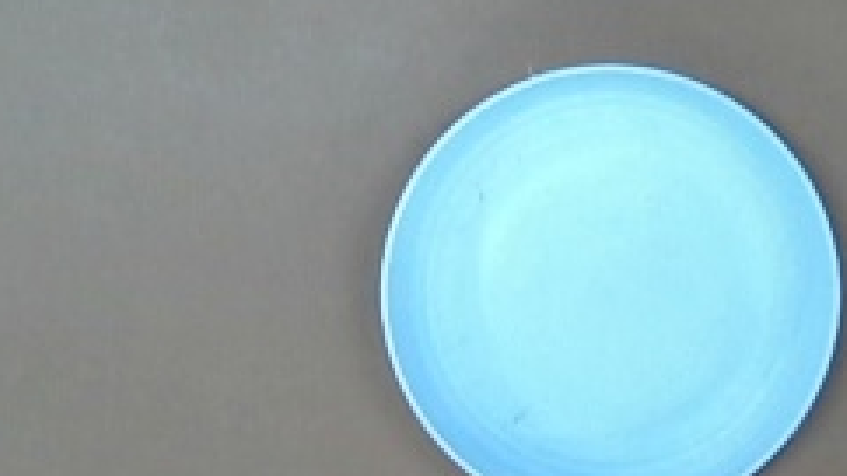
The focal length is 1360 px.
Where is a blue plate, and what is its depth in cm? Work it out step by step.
Position in the image: (610, 274)
Opposite edges: (383, 292), (838, 292)
Apparent size = 838 − 383 = 455 px
Physical size ≈ 19.8 cm
Depth = focal length × physical size ÷ apparent size = 1360 × 19.8 ÷ 455 = 59.2 cm
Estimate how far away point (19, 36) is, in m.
0.604
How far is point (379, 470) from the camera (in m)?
0.629
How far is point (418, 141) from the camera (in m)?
0.606
